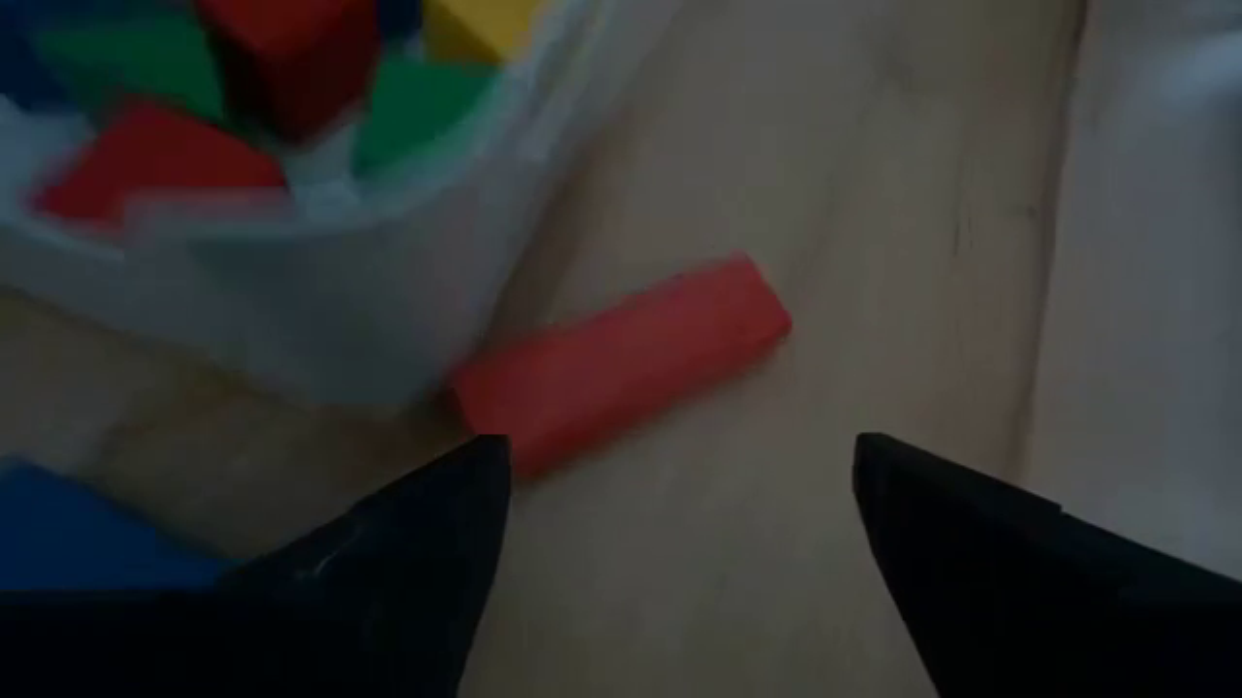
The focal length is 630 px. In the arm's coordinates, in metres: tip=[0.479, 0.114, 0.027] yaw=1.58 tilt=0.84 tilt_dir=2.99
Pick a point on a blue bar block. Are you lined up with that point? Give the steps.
Blue bar block: pixel (80, 545)
Going straight down, the gripper lands at: (645, 507)
Offset right in the picture ≈ -0.097 m
Offset up in the picture ≈ -0.015 m
Picture right, in the arm's axes = (cos(yaw), sin(yaw)) = (cos(1.58), sin(1.58)) = (-0.009, 1.000)
Picture up, in the arm's axes = (-sin(yaw), cos(yaw)) = (-1.000, -0.009)
Move = offset right × picture right + offset up × picture up = -0.097 × (-0.009, 1.000) + (-0.015) × (-1.000, -0.009) = (0.016, -0.097) m
Goal = tip + move = (0.479, 0.114) + (0.016, -0.097) = (0.495, 0.017) m
Distance to move = √(0.016² + (-0.097)²) = 0.098 m
Lined up (within 0.02 m)? 0.098 ≥ 0.02, so no
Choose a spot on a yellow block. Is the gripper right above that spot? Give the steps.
Yellow block: pixel (476, 30)
Going straight down, the gripper lands at: (645, 507)
Offset right in the picture ≈ -0.046 m
Offset up in the picture ≈ 0.094 m
Picture right, in the arm's axes = (cos(yaw), sin(yaw)) = (cos(1.58), sin(1.58)) = (-0.009, 1.000)
Picture up, in the arm's axes = (-sin(yaw), cos(yaw)) = (-1.000, -0.009)
Move = offset right × picture right + offset up × picture up = -0.046 × (-0.009, 1.000) + 0.094 × (-1.000, -0.009) = (-0.094, -0.047) m
Goal = tip + move = (0.479, 0.114) + (-0.094, -0.047) = (0.385, 0.067) m
Distance to move = √((-0.094)² + (-0.047)²) = 0.105 m
Lined up (within 0.02 m)? 0.105 ≥ 0.02, so no
